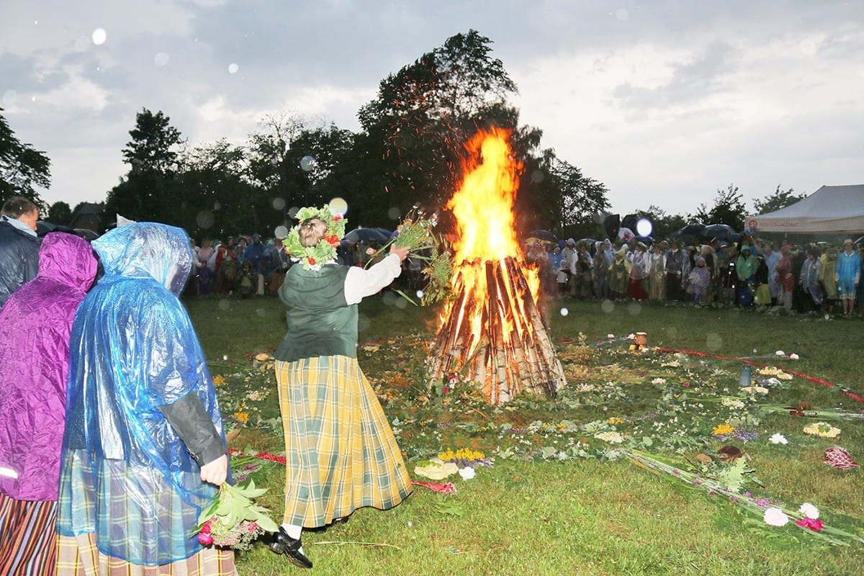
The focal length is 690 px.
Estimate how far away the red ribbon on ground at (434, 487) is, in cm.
586.3
